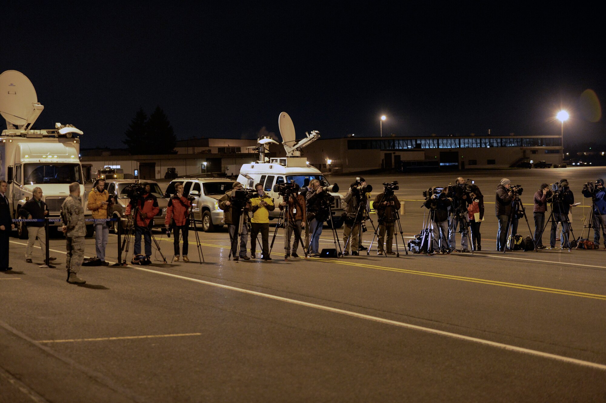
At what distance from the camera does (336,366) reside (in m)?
5.97

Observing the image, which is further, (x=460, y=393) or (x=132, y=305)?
(x=132, y=305)

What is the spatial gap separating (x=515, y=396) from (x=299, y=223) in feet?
32.1

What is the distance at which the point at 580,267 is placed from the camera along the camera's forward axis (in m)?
12.8

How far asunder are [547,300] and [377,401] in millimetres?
5242

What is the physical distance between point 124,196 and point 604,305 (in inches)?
665

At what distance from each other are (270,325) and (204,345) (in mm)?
1166

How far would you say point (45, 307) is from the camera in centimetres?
877

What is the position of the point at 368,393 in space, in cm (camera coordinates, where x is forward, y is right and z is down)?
(522, 56, 163)

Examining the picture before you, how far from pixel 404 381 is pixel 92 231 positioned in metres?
17.4

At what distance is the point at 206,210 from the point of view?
21969mm

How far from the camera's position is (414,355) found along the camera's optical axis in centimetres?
638

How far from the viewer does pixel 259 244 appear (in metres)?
14.5

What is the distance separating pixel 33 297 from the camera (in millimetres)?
9617

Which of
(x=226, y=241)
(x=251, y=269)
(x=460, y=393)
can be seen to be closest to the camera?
(x=460, y=393)

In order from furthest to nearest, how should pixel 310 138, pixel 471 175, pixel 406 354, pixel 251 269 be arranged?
pixel 471 175
pixel 310 138
pixel 251 269
pixel 406 354

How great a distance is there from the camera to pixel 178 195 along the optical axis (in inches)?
553

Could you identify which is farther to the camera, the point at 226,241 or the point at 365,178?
the point at 365,178

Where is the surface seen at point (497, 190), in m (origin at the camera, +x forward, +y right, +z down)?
(15.80, 4.98, -0.27)

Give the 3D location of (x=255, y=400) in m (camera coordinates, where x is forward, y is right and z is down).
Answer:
(5.05, -0.39, 1.63)

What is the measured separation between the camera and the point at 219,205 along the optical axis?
14.0 metres

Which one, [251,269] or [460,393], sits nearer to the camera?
[460,393]

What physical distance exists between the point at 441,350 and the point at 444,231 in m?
9.24
